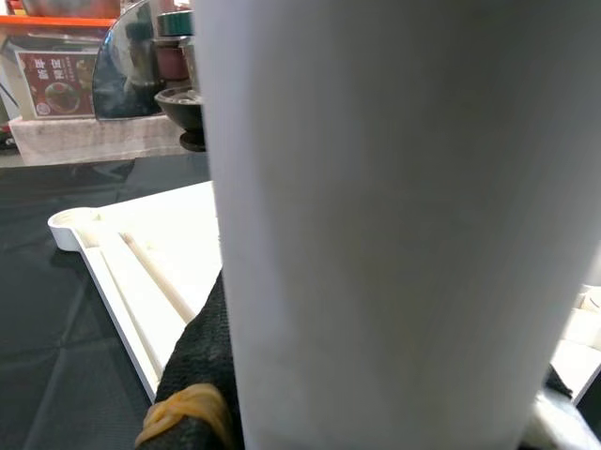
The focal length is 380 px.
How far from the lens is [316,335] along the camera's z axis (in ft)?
0.18

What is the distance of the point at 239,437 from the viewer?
0.07 metres

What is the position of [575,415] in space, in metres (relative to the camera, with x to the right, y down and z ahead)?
(0.046, 0.033, 0.064)

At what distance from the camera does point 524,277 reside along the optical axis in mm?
50

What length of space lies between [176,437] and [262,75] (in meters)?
0.06

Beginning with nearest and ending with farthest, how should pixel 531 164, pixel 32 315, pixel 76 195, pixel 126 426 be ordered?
pixel 531 164 < pixel 126 426 < pixel 32 315 < pixel 76 195

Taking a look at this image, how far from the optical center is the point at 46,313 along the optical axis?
35.2 cm

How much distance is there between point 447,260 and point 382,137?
1.8 centimetres

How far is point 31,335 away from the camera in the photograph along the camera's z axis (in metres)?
0.33

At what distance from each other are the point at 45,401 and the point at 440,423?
30.9 centimetres

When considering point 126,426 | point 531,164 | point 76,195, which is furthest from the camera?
point 76,195

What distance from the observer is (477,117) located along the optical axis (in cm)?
4.3

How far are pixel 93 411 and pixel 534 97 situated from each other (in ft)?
1.04

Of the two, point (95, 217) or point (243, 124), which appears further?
point (95, 217)

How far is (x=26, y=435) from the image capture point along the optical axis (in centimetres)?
24.9

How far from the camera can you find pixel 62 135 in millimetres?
1124

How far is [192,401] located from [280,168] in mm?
45

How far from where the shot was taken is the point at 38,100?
110.6 cm

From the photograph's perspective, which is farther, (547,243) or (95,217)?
(95,217)

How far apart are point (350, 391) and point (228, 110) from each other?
45 mm

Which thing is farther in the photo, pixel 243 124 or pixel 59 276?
pixel 59 276

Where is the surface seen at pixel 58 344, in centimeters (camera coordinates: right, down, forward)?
(-20.3, 10.5, 31.8)

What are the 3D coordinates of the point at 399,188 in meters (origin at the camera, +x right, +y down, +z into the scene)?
(0.012, -0.004, 0.046)
